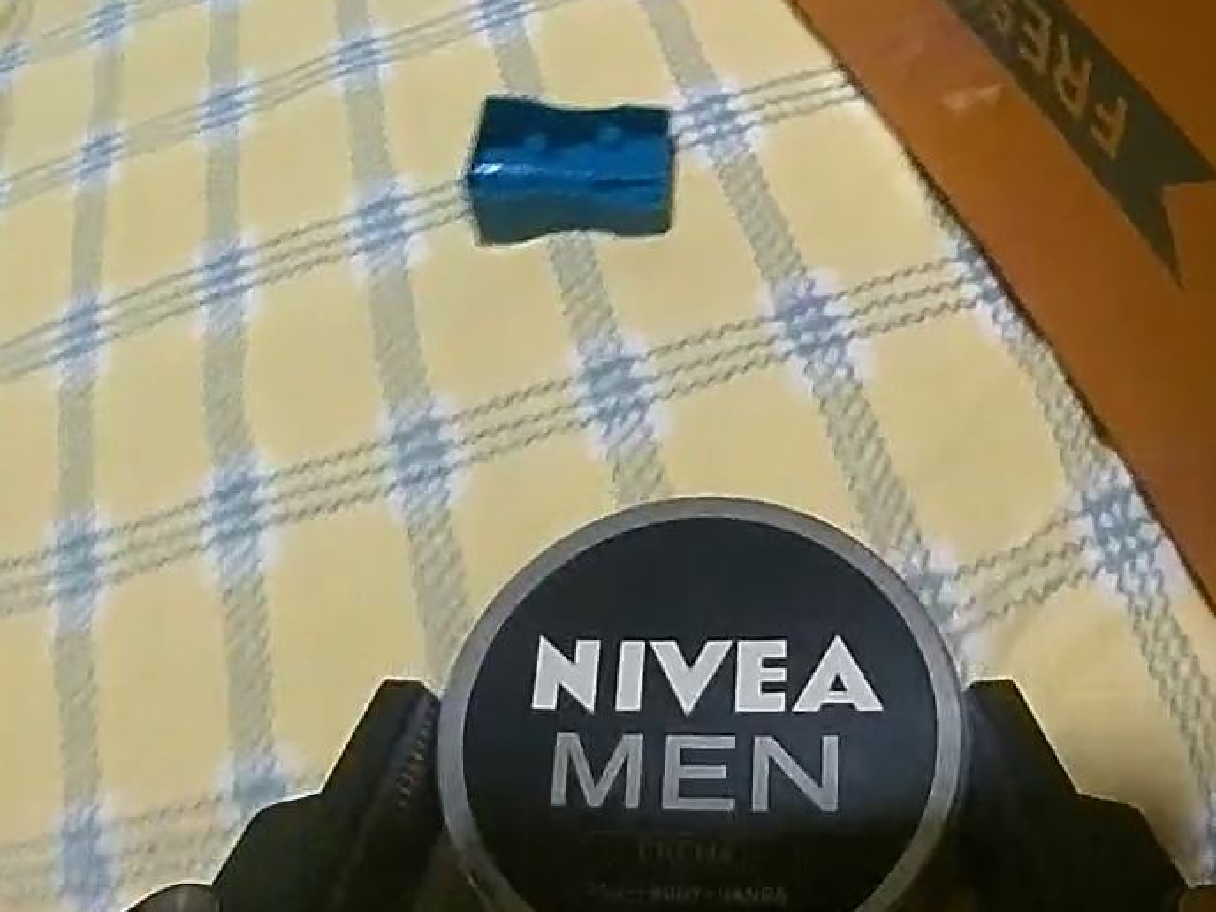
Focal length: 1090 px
If one arm comes in from the left edge of the photo and another from the right, which arm is nearer to the yellow checked cloth located at [98, 400], left or right?
Answer:
Left.
With columns numbered from the right edge, is the column shift that would bring the yellow checked cloth located at [98, 400] to the centre negative or positive?
Answer:
Negative.
